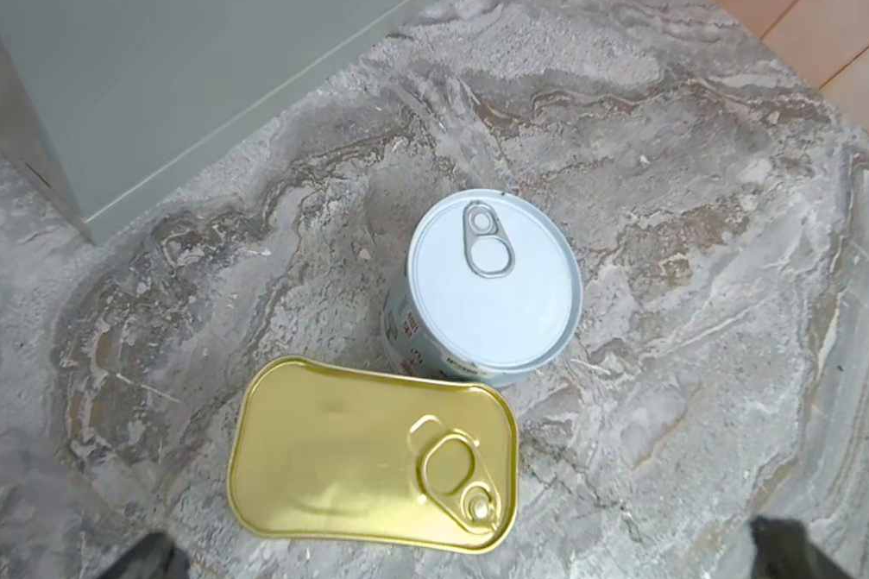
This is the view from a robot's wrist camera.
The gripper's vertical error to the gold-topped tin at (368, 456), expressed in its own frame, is 7.1 cm down.
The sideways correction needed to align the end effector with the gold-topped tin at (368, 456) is 3.1 cm to the left.
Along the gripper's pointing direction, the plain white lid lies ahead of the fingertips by 12.7 cm.
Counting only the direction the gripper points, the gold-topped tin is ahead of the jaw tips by 8.8 cm.
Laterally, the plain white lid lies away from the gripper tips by 1.7 cm to the right.
